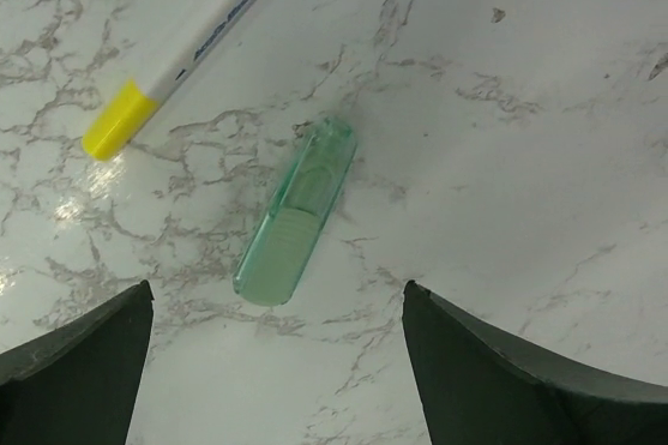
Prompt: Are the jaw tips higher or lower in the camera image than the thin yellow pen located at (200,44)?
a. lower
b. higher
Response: a. lower

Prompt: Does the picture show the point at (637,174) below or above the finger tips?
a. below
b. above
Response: b. above

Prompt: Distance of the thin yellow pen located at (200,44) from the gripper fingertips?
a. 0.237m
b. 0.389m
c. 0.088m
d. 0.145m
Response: c. 0.088m

